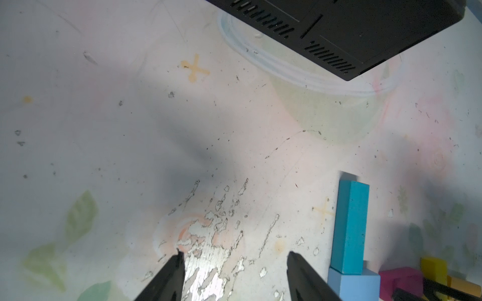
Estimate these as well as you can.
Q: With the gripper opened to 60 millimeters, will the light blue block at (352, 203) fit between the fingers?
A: yes
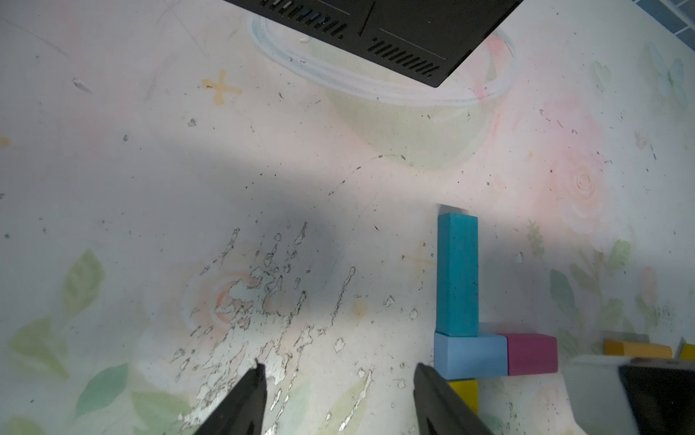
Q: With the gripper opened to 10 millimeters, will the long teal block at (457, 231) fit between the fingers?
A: no
